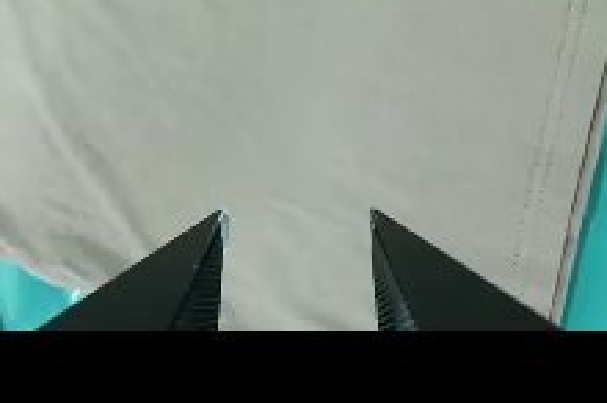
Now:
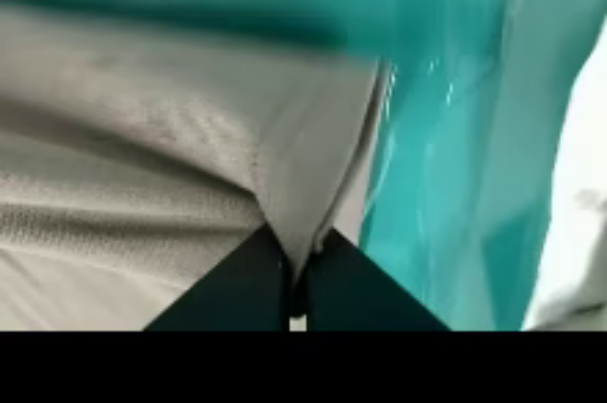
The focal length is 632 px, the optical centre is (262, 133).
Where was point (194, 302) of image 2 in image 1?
on the gripper
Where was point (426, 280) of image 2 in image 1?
out of view
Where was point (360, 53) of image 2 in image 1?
out of view
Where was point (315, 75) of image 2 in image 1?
out of view
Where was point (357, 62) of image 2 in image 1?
out of view
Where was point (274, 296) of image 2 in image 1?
on the gripper
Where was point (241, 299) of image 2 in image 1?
on the gripper
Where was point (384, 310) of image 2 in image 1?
on the gripper
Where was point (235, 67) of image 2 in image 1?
out of view
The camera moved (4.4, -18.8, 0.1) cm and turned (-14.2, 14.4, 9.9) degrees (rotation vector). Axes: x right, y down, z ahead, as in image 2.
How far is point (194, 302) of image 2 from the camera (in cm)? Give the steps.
In image 1: it moves with the camera, so can't triangulate
Estimated depth ≈ 11.3 cm
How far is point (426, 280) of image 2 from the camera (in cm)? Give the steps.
In image 1: out of view, so can't triangulate
Estimated depth ≈ 29.5 cm
